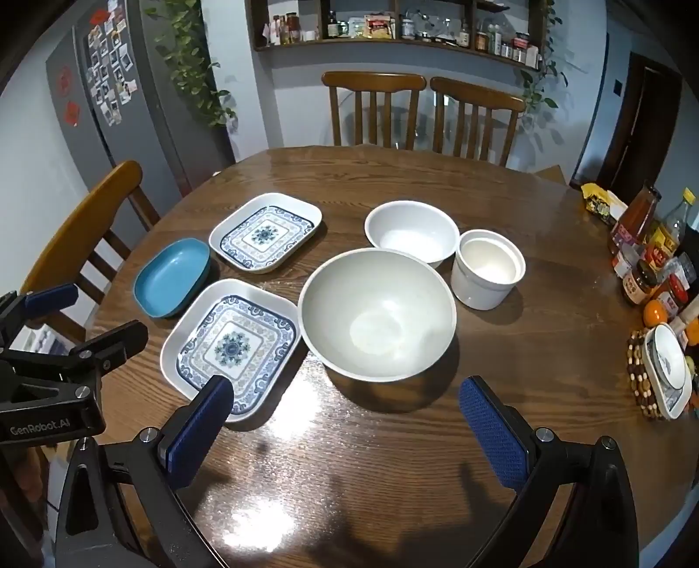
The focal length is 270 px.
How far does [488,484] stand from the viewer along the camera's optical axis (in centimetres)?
17.9

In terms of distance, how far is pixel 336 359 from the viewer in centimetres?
23.2

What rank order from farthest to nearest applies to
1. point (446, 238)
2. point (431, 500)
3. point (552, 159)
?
point (552, 159), point (446, 238), point (431, 500)

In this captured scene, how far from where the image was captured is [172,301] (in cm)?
31.4

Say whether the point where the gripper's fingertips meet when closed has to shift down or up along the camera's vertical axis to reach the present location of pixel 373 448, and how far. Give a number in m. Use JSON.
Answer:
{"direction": "down", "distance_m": 0.096}

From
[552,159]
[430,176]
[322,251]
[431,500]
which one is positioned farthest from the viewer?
[552,159]

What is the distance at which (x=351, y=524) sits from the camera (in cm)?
17.0

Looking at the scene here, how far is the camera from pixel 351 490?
0.623 ft

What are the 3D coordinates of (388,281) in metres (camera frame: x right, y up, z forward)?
(0.043, 0.018, 0.278)

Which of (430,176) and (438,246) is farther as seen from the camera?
(430,176)

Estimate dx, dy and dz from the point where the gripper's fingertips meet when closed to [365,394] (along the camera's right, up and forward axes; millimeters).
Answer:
(17, -54, 113)

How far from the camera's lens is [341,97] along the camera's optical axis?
102.5 cm

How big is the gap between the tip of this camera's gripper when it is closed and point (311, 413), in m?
0.130

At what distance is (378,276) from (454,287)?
94mm

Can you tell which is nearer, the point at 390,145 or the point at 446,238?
the point at 446,238

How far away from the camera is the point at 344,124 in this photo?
1.115m

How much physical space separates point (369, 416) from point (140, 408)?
0.263m

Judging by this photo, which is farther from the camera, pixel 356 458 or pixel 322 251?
pixel 322 251

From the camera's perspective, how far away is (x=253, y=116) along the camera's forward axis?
1.061 meters

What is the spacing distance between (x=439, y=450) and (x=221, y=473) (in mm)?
204

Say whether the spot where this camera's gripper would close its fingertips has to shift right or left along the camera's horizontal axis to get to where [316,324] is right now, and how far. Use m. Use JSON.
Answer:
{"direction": "left", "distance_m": 0.029}

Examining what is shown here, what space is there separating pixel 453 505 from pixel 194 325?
335 millimetres

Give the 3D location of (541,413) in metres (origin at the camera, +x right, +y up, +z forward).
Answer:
(0.205, -0.121, 0.211)

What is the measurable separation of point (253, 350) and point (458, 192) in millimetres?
427

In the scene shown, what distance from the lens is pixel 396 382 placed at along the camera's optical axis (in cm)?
24.8

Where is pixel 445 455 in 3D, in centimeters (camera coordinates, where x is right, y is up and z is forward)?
(8.9, -14.1, 20.2)

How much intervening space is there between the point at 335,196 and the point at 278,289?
206 mm
